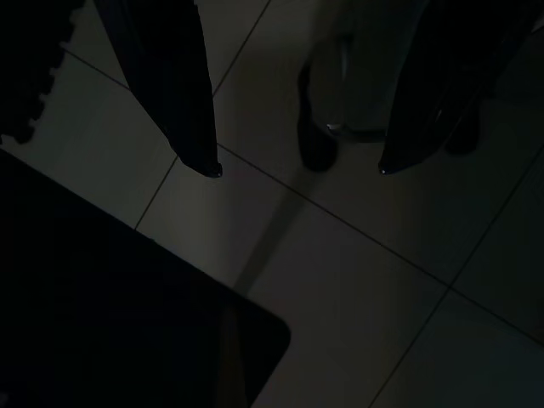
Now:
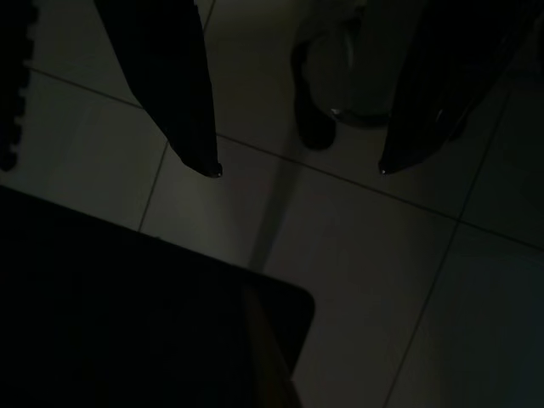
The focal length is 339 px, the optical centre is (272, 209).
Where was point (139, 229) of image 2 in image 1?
[136, 228]
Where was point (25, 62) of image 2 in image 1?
[61, 44]
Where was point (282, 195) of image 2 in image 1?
[282, 224]
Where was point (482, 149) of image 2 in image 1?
[486, 222]
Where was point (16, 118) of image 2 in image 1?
[41, 95]
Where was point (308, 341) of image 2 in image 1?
[276, 372]
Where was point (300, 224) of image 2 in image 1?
[293, 257]
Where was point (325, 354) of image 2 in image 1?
[291, 389]
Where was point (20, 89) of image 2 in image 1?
[51, 69]
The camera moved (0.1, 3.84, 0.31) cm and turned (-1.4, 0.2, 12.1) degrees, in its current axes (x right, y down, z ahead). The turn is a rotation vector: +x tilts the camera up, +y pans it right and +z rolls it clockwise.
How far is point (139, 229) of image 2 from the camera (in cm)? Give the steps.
Same point in image 1: (136, 228)
Lens distortion: small
Corrected for the turn = (136, 228) rotated by (1.4, -0.2, -12.1) degrees = (141, 248)
Disparity in y = 248 - 229 = 19 px
Pixels from centre = 248 - 209 = 39 px
Depth = (focal length × move down - pixels from centre × move ahead) / disparity = (339 × 3.84 - 39 × 0.31) / 19 = (1301.76 - 12.09) / 19 = 1289.67 / 19 = 67.9 cm
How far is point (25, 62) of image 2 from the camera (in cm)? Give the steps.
Same point in image 1: (61, 44)
Lens distortion: small
Corrected for the turn = (61, 44) rotated by (1.4, -0.2, -12.1) degrees = (26, 82)
Disparity in y = 82 - 62 = 20 px
Pixels from centre = 82 - 209 = -127 px
Depth = (focal length × move down - pixels from centre × move ahead) / disparity = (339 × 3.84 - (-127) × 0.31) / 20 = (1301.76 - (-39.37)) / 20 = 1341.13 / 20 = 67.1 cm
